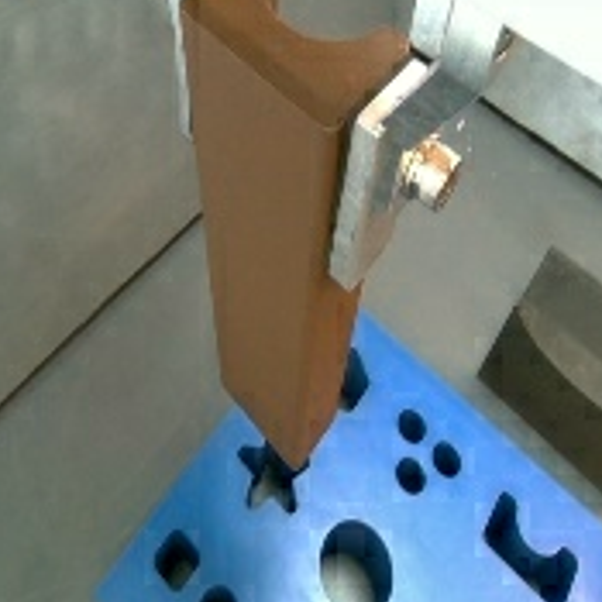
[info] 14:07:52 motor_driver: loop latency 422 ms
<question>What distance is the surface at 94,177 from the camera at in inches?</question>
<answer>About 15 in.</answer>
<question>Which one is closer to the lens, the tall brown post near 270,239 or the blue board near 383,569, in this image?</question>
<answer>The tall brown post is in front.</answer>
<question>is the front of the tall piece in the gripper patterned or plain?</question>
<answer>plain</answer>
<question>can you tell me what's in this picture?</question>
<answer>a tall brown block is held between metal gripper fingers above a blue board with holes of different shapes, on a grey surface.</answer>
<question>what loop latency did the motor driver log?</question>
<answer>422 ms</answer>
